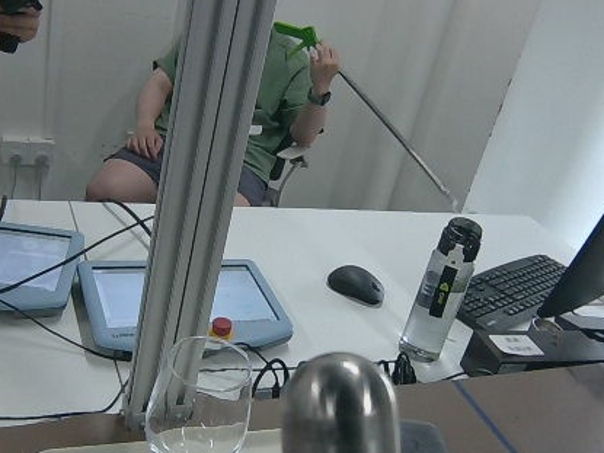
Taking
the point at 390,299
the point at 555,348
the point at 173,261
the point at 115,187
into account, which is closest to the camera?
the point at 173,261

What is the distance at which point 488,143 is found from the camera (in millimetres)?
2441

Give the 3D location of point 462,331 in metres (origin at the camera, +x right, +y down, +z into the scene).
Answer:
(0.286, 0.187, 1.203)

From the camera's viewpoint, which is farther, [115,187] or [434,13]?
[434,13]

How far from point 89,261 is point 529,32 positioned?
1.770 meters

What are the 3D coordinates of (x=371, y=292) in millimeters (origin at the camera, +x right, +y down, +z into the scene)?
(128, 120, 1232)

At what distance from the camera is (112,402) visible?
85.4 cm

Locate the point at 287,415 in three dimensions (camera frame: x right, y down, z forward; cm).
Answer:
(-0.3, 3.9, 13.9)

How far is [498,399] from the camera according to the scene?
0.869 metres

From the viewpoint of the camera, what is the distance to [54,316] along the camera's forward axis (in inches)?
38.49

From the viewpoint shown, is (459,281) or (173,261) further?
(459,281)

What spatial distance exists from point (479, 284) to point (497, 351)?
0.327m

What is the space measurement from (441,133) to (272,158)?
0.713m

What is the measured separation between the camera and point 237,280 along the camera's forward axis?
1.141 m

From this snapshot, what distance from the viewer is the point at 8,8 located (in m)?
1.092

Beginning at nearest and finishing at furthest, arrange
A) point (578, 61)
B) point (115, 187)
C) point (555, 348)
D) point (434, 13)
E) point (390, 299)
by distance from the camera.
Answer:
1. point (555, 348)
2. point (390, 299)
3. point (115, 187)
4. point (578, 61)
5. point (434, 13)

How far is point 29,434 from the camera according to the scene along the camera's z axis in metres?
0.639

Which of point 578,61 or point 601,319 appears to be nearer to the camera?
point 601,319

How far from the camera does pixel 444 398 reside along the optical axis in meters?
0.847

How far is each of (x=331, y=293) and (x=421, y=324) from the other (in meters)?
0.212

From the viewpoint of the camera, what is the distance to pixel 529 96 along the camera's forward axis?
7.937 ft

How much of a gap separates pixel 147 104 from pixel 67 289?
1.352 m

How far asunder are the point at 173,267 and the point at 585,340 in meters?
0.843
